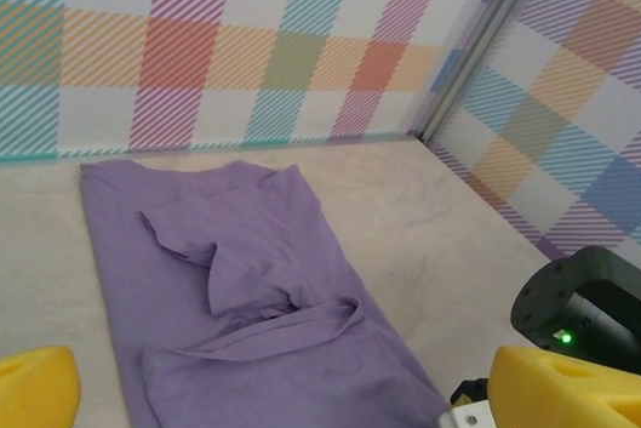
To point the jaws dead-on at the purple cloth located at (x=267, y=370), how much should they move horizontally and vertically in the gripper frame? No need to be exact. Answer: left 12 mm, down 254 mm
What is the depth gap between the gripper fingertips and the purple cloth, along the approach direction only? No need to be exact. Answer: 242 mm
